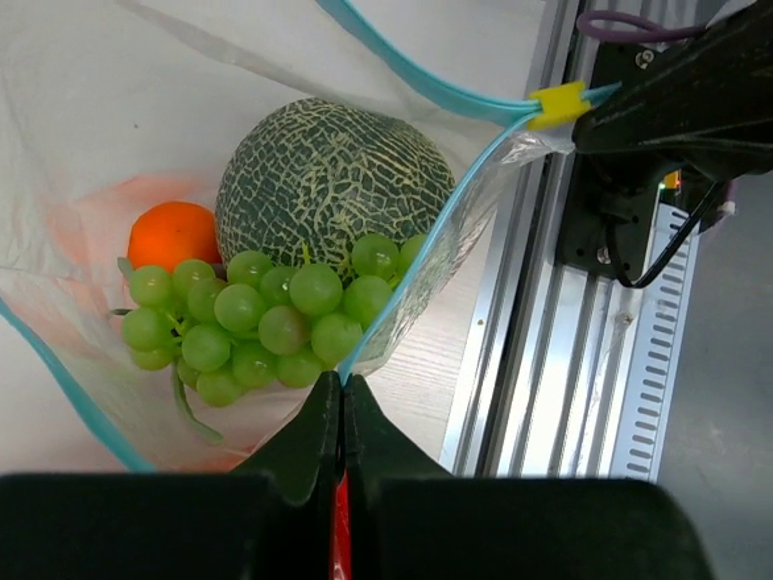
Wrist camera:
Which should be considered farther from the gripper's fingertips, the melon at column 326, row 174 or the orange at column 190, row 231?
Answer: orange
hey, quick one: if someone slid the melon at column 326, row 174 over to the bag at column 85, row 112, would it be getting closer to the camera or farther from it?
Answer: farther
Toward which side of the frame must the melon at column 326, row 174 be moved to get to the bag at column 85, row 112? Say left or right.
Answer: left
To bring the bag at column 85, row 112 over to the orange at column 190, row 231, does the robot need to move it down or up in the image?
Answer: down
